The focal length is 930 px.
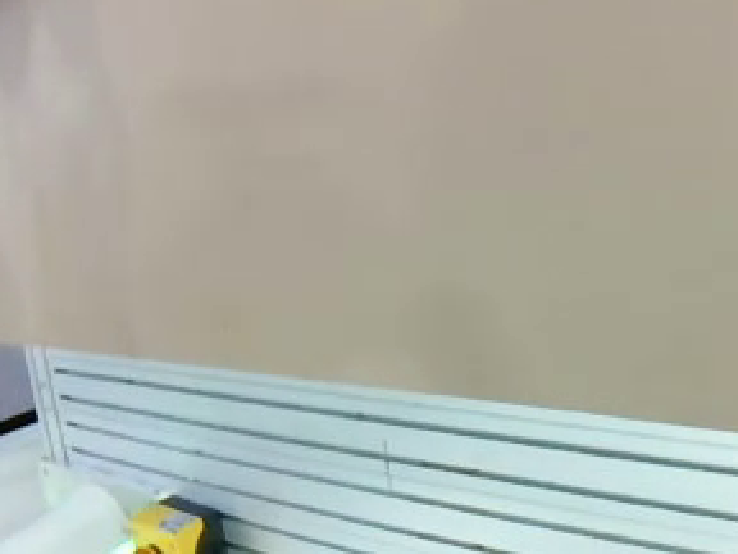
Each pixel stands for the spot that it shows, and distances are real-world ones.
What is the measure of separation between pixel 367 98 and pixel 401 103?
0.068 ft

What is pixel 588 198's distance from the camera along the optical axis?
0.390 metres

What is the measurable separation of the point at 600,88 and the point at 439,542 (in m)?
0.411

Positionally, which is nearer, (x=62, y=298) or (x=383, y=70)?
(x=383, y=70)

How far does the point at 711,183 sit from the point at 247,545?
61.1 centimetres

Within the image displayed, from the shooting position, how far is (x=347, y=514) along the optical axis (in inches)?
28.91

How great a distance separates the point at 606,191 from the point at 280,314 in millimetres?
215

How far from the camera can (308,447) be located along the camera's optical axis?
74.6 cm

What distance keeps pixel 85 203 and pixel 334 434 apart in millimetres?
261

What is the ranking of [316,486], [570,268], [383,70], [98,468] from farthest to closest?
[98,468]
[316,486]
[383,70]
[570,268]

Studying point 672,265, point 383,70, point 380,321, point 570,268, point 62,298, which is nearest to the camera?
point 672,265

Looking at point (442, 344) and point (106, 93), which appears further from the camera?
point (106, 93)

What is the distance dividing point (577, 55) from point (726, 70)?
2.57 inches

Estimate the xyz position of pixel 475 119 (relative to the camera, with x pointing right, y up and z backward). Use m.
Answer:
(0.047, 0.072, -0.418)

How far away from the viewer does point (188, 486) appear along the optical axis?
870 millimetres

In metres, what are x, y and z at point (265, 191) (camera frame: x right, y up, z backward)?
(-0.058, 0.048, -0.514)

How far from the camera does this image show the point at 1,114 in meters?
0.688

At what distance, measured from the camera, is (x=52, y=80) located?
0.632 m

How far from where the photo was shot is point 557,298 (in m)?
0.410

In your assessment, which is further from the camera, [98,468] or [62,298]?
[98,468]

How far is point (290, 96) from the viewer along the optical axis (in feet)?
1.603

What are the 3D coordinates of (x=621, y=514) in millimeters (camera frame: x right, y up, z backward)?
(161, -151, -567)

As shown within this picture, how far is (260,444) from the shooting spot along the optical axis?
787 millimetres
